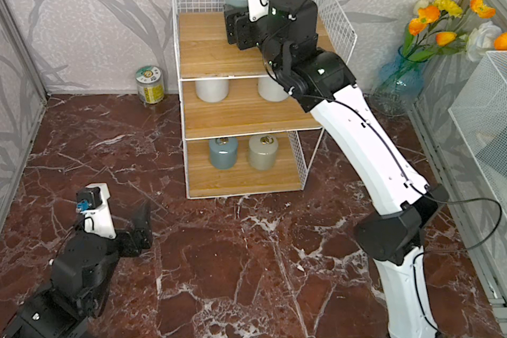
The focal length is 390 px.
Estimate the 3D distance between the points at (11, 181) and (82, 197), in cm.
58.7
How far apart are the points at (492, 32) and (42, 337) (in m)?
1.028
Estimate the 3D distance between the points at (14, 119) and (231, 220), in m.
0.682
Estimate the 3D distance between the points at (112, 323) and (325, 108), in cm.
62.6
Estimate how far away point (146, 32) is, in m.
1.106
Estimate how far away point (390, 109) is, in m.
1.168
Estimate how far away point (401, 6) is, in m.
1.056
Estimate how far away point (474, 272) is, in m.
0.879
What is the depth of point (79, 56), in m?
1.168
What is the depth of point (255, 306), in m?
0.834
